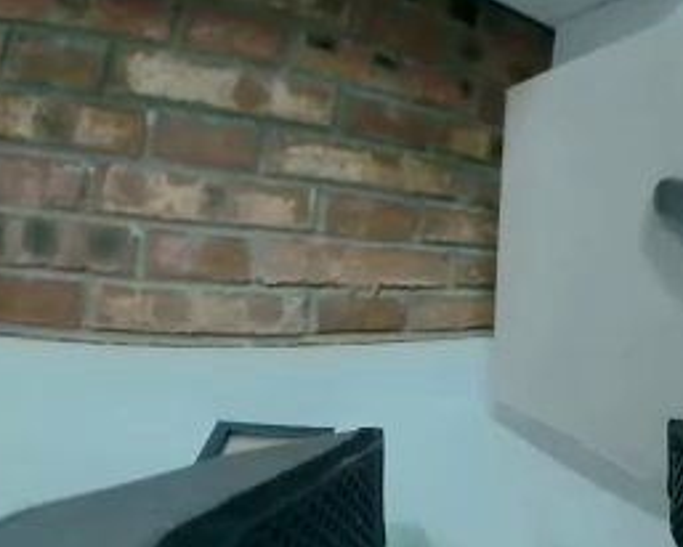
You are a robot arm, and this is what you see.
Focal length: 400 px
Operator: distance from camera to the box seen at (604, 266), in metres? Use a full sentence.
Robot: In camera coordinates, the box seen at (604, 266) has a depth of 0.251 m.
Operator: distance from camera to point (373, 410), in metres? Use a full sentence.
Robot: In camera coordinates, point (373, 410) has a depth of 0.430 m.
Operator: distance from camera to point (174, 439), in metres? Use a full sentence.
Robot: In camera coordinates, point (174, 439) has a depth of 0.391 m.
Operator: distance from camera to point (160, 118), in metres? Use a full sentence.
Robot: In camera coordinates, point (160, 118) has a depth of 0.418 m.
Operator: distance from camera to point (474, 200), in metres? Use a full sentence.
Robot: In camera coordinates, point (474, 200) has a depth of 0.511 m.
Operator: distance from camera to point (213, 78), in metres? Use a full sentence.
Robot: In camera coordinates, point (213, 78) has a depth of 0.420 m.
